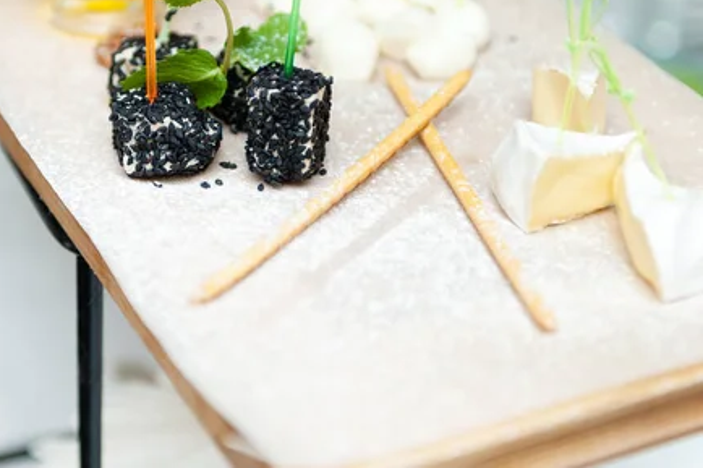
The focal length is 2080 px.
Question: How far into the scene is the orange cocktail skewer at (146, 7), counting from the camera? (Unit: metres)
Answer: The picture puts the orange cocktail skewer at (146, 7) at a depth of 0.701 m.

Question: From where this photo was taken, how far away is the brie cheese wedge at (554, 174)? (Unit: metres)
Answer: The brie cheese wedge at (554, 174) appears at a camera distance of 0.672 m.

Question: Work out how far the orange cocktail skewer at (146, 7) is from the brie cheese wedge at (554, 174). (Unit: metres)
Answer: The segment joining the orange cocktail skewer at (146, 7) and the brie cheese wedge at (554, 174) has a length of 0.147 m.

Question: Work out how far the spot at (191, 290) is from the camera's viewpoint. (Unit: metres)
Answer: Along the camera's viewing axis, the spot at (191, 290) is 0.644 m out.

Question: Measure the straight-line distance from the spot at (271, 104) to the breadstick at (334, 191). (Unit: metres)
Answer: The direct distance between the spot at (271, 104) and the breadstick at (334, 191) works out to 0.036 m.

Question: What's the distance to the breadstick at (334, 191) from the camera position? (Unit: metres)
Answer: In camera coordinates, the breadstick at (334, 191) has a depth of 0.683 m.

